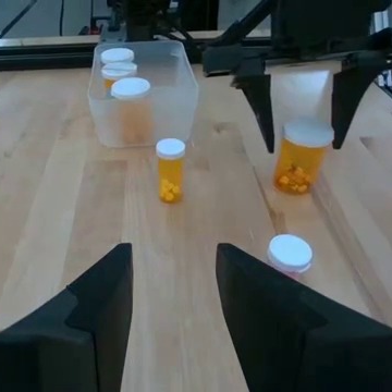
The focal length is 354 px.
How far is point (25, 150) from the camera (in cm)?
43.1
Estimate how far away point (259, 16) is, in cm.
56.8
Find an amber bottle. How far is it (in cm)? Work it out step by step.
Location: (301, 158)
Edges: (293, 193), (311, 119)
Span in pixels = √((311 − 293)² + (193 − 119)²) = 76 px
Real span ≈ 7.3 cm
Distance = focal length × real span / span in pixels = 354 × 7.3 / 76 = 34.0 cm
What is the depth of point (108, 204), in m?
0.354
